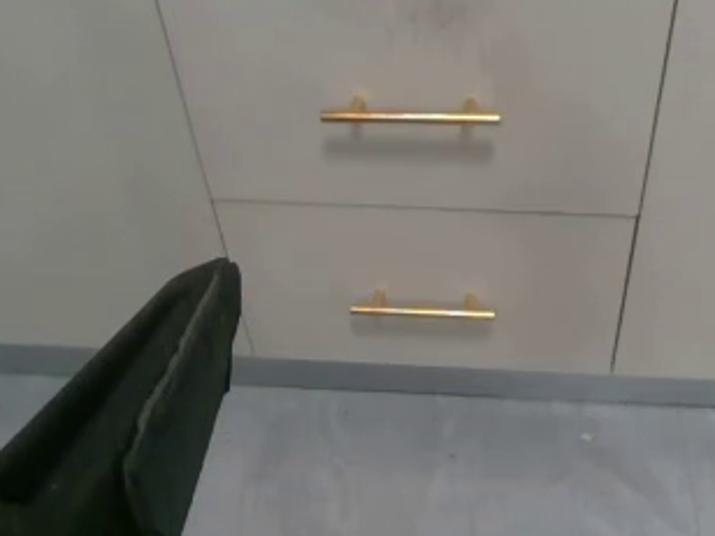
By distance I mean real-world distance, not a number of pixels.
The spot at (367, 140) and the spot at (412, 47) are 97 mm apart.
Looking through the camera, the spot at (412, 47) is about 616 mm away.
In the real scene, the spot at (191, 29) and the spot at (602, 61) are separated by 332 mm, point to point.
Comparing how far the spot at (453, 384) and the spot at (602, 61) are from the camera, the farther is the spot at (453, 384).
The photo places the spot at (367, 140) at a depth of 679 mm.
Looking at the spot at (1, 209) and the spot at (467, 33), what sits nearer the lens is the spot at (467, 33).
The spot at (191, 29) lies at roughly 640 mm from the camera.
The direct distance between the spot at (453, 384) and the spot at (467, 33) works out to 479 mm.
